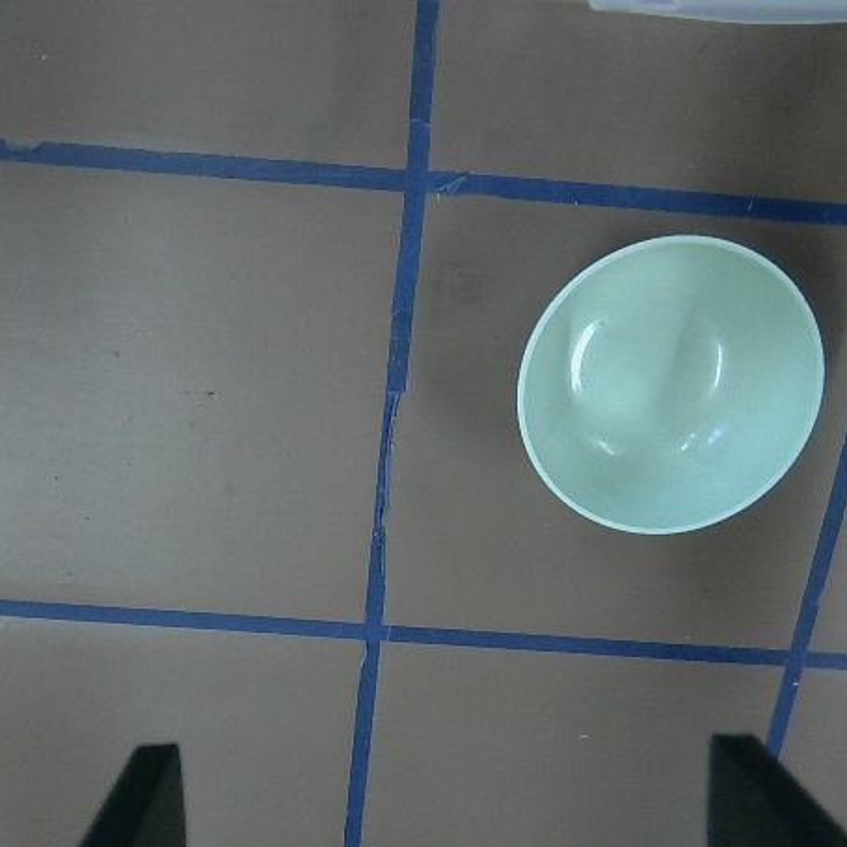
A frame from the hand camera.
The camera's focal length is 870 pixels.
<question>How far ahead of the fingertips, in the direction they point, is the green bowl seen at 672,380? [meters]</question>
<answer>0.282 m</answer>
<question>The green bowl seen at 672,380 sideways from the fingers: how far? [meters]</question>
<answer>0.136 m right</answer>
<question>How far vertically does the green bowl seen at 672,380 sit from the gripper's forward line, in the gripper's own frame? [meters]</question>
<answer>0.060 m up</answer>
